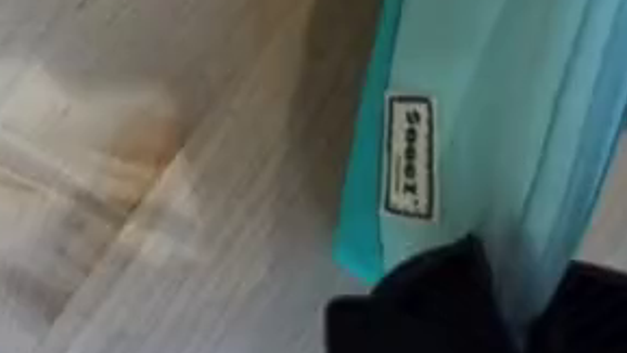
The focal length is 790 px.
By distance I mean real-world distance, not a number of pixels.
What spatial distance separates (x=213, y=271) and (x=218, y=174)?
3.1 centimetres

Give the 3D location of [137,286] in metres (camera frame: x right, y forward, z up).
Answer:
(-0.055, 0.245, -0.035)

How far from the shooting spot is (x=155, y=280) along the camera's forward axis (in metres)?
0.247

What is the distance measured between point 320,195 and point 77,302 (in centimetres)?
8.3

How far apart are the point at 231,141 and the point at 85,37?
0.053 m

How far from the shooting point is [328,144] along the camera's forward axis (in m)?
0.256

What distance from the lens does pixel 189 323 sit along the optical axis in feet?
0.821

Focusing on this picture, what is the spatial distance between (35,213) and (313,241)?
87 millimetres

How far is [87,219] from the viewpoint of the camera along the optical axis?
0.789 feet

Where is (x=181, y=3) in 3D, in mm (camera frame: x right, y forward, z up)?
(-40, 242, 52)

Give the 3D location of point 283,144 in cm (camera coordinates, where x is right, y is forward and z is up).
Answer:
(-1.0, 25.2, 1.0)

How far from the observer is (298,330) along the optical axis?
0.849 feet

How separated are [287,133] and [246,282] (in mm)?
50

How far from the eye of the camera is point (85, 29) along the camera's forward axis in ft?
0.775

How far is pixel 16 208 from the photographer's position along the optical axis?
236mm

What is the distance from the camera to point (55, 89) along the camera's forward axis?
0.235m

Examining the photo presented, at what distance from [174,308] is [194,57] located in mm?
79

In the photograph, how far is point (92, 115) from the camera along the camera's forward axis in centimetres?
23.8
